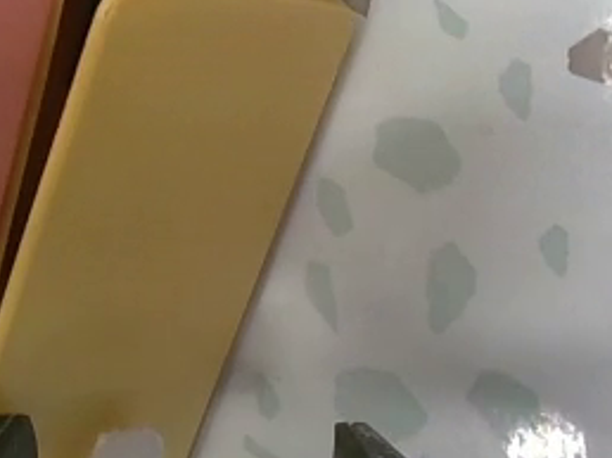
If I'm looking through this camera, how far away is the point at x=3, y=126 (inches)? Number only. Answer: 4.5
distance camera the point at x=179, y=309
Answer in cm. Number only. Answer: 16.9
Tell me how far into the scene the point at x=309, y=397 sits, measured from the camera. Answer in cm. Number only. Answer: 19.5
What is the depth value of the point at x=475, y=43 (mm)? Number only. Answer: 169
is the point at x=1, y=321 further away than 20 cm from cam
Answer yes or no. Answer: no
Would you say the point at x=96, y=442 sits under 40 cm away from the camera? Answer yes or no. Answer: yes
